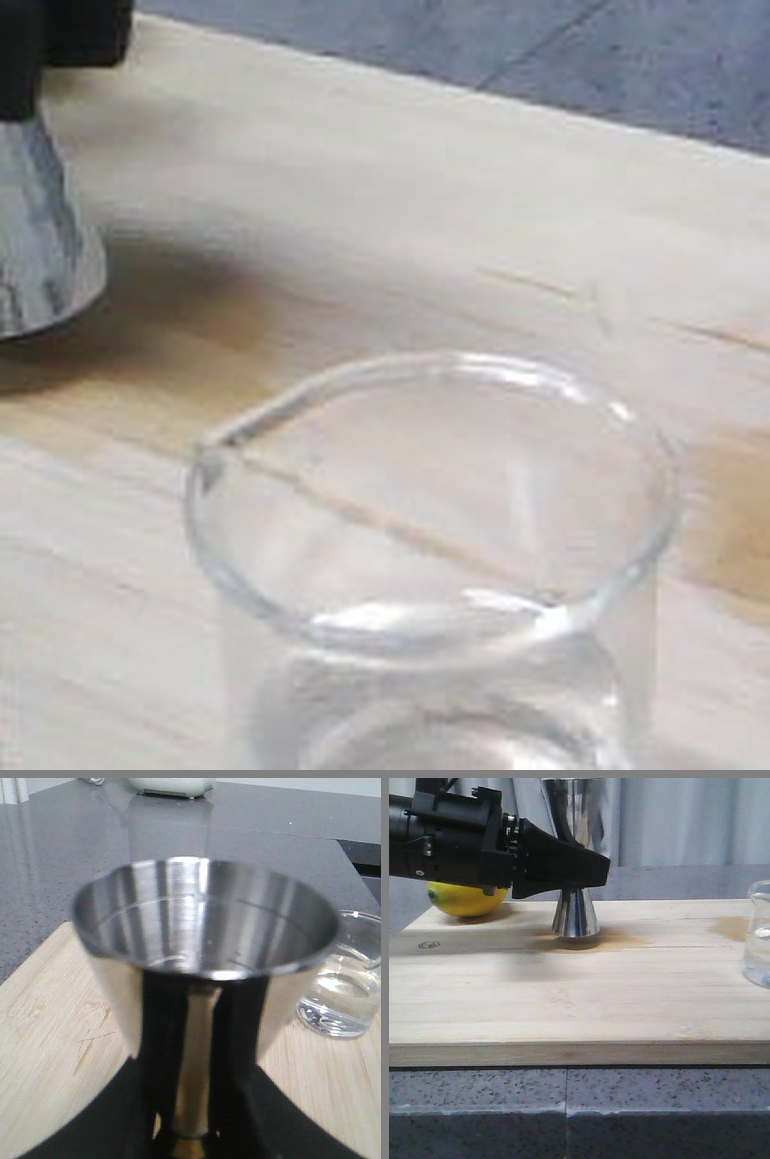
From this vantage point, how far off is the spot at (545, 281) in mm? -> 343 mm
The spot at (496, 402) and the spot at (534, 224): which one is nearer to the camera? -> the spot at (496, 402)
In this picture, how far from the camera is the spot at (515, 58) in mm? -> 479 mm
what's the real distance the spot at (308, 745) to the spot at (496, 402)
(Unit: mm) -> 43 mm
The spot at (421, 69) — depth in mm? -> 475 mm
